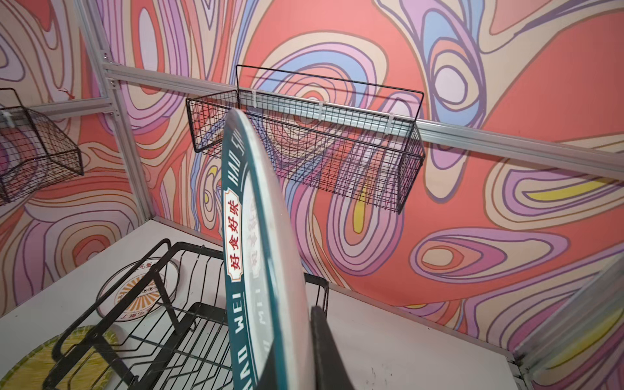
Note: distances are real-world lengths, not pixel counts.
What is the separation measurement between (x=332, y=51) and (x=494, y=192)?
40.7cm

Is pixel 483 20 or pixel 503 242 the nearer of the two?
pixel 483 20

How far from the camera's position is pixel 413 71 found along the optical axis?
1.296ft

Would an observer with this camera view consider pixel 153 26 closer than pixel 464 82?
No

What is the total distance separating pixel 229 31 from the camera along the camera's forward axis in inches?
18.73

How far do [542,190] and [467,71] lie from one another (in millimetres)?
246

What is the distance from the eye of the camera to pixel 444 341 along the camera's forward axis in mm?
536

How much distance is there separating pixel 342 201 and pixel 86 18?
0.764 m

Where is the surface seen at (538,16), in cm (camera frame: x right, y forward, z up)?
(34.6, 31.6, 24.1)

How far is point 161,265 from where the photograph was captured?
13.97 inches

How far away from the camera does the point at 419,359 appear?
0.496 m

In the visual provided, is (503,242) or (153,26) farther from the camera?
(153,26)

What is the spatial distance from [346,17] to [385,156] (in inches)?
10.13

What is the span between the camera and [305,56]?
17.57 inches

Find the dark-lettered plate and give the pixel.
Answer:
(257, 236)

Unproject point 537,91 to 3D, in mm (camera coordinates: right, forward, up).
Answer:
(378, 346, 154)

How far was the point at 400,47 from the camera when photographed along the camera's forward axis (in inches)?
15.27

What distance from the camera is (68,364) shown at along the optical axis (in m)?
0.230
